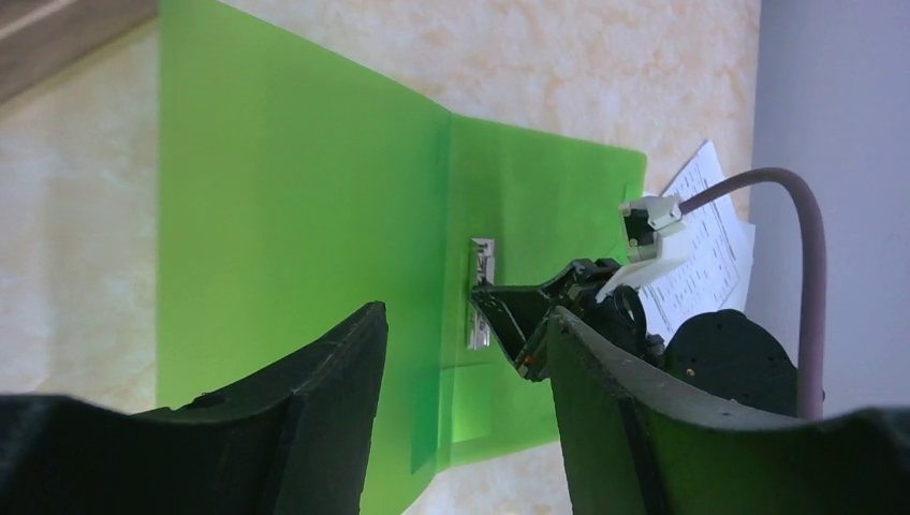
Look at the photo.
Which do the jaws come closer to, the green sheet at (333, 188) or the metal clip? The green sheet.
